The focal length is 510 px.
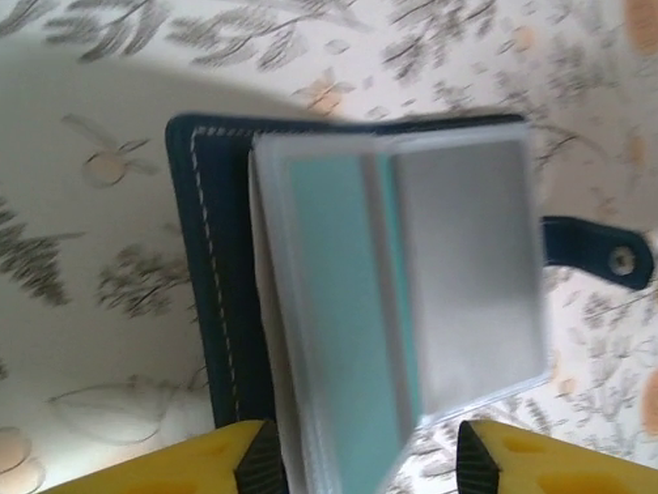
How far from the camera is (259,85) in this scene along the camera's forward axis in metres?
0.142

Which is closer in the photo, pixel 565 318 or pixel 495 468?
pixel 495 468

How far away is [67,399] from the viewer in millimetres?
120

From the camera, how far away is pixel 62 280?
0.391ft

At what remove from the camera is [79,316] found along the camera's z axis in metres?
0.121

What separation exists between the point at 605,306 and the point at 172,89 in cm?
21.0

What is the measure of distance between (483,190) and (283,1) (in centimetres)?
8.5

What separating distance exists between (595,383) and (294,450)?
0.182 metres

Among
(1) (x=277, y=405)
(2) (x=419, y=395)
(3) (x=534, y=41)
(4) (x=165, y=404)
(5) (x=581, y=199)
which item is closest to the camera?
(1) (x=277, y=405)

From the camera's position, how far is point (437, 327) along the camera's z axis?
162mm

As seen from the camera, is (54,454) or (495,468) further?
(54,454)

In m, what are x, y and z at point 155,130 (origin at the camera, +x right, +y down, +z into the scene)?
(-0.043, -0.029, 0.128)

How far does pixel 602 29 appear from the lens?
0.224 metres

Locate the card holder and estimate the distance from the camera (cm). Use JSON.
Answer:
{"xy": [217, 269], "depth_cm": 11.0}

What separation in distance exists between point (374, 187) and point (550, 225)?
0.301 ft

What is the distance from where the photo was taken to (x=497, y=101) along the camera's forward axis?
0.190 m

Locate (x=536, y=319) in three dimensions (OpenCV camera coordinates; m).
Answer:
(0.077, 0.027, 0.183)

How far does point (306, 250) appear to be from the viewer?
11.1 cm
